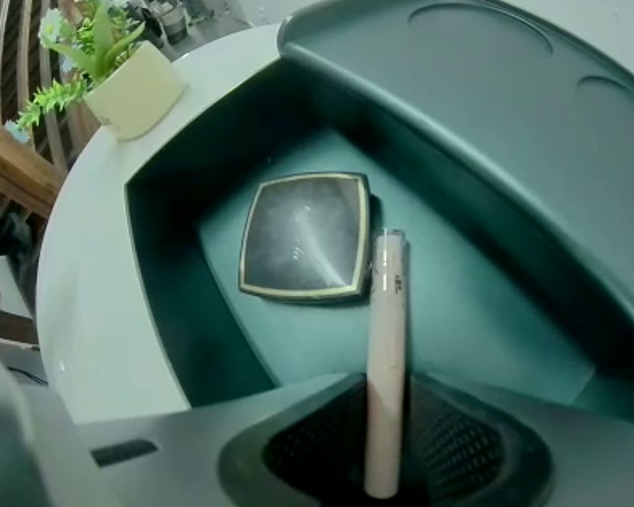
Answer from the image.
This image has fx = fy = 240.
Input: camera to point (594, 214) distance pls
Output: around 41 mm
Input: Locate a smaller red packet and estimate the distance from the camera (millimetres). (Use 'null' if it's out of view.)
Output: null
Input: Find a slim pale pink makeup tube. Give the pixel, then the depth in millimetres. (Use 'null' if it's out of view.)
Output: (383, 329), 108 mm
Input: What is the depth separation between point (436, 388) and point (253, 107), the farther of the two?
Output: around 56 mm
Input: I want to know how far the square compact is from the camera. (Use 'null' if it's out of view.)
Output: around 117 mm
